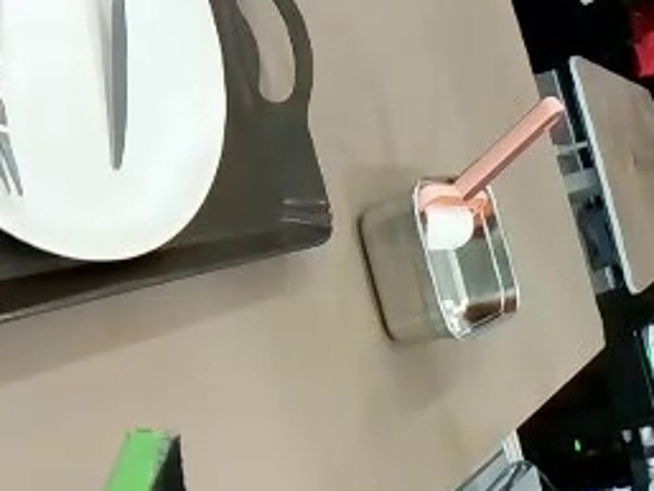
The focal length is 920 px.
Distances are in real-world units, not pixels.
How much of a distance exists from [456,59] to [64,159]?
646 millimetres

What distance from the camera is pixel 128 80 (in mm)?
492

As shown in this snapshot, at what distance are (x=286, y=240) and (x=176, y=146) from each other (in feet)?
0.368

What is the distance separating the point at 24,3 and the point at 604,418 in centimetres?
185.2

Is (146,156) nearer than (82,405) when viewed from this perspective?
No

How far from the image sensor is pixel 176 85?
516 mm

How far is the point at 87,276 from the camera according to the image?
438 mm

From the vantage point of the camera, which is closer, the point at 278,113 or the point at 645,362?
the point at 278,113

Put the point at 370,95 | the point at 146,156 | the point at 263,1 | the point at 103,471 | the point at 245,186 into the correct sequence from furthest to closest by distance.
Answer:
the point at 370,95 → the point at 263,1 → the point at 245,186 → the point at 146,156 → the point at 103,471

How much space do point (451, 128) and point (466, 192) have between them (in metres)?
0.219

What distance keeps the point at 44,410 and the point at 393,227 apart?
34.3 cm

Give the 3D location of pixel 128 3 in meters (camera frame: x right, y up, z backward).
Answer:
(-0.113, 0.134, -0.500)

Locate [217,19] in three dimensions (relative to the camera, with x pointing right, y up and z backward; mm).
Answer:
(-74, 148, -595)

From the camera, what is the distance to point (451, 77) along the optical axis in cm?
97.6

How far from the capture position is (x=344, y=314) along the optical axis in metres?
0.656

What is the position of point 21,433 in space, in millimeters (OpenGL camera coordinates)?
(-135, -83, -387)

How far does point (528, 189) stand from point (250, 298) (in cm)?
62.6

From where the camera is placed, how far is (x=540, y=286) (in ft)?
3.479

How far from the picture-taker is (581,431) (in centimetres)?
207.0

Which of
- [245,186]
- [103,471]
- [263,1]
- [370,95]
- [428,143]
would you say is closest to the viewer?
[103,471]

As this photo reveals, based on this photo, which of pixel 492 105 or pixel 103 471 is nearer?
pixel 103 471

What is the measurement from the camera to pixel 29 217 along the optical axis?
1.311 ft

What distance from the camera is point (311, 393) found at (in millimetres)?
593
